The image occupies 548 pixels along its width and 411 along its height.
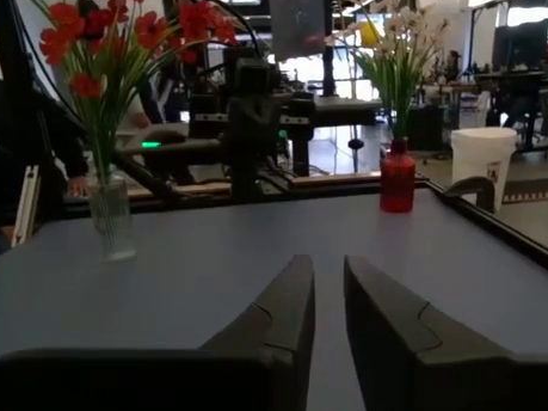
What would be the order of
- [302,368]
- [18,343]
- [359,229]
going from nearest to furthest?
[302,368]
[18,343]
[359,229]

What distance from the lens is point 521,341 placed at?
13.49 inches

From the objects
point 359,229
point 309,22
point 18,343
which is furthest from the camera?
point 309,22

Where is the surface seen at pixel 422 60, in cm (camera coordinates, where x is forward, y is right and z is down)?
(56.8, 22.2, -21.8)

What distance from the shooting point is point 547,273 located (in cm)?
45.1

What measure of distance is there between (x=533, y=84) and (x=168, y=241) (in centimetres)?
459.3

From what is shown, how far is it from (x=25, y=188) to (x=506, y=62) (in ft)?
15.437

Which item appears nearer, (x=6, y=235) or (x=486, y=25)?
(x=6, y=235)

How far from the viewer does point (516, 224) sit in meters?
2.637

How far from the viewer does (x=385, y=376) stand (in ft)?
0.232

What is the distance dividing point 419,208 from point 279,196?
0.264 meters

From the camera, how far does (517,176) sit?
3.692 m

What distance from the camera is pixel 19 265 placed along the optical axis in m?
0.566

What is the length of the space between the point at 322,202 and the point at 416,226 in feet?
0.636

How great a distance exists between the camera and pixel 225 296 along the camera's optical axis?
450 millimetres

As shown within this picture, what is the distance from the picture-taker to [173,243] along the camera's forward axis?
0.608 metres

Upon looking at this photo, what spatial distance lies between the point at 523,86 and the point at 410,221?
4341 mm

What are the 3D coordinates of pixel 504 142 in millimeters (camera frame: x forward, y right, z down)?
(2685, 1655, -451)

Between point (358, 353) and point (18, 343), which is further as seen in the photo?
point (18, 343)

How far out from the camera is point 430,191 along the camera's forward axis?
0.763 m

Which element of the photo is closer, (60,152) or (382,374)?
(382,374)

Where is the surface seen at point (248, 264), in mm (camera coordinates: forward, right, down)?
(520, -33, 79)

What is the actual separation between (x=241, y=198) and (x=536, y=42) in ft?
14.380
